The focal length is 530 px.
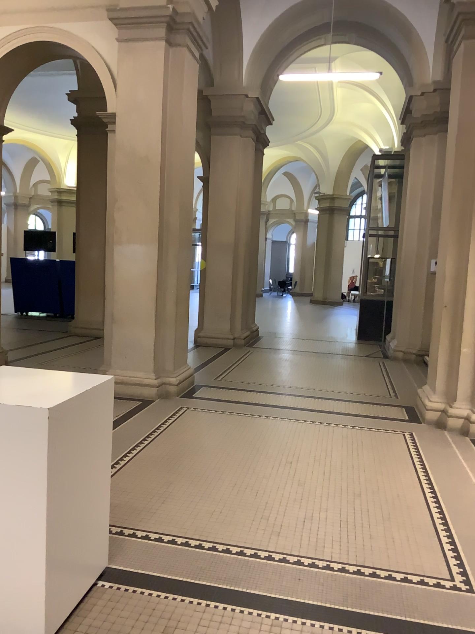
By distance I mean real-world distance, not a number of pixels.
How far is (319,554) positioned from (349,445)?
183 centimetres

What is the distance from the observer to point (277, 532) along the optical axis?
10.2ft

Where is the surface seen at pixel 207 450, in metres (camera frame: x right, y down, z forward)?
(-0.24, 1.16, 4.36)

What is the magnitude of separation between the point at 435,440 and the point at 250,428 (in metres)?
1.70

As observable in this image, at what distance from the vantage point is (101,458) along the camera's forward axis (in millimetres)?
2498

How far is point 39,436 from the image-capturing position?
2010 mm

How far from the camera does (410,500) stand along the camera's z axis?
362cm

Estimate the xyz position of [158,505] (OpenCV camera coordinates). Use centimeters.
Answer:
(-50, 124, 335)

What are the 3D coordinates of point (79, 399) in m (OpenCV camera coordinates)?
(-0.68, 0.38, 2.27)

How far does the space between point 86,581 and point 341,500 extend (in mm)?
1790

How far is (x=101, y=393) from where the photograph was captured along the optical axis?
2492 millimetres

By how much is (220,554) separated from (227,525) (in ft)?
1.06

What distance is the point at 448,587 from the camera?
2650 mm

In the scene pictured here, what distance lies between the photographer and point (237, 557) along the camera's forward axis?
282 cm

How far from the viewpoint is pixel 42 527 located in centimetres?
203

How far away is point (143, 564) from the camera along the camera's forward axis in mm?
2713
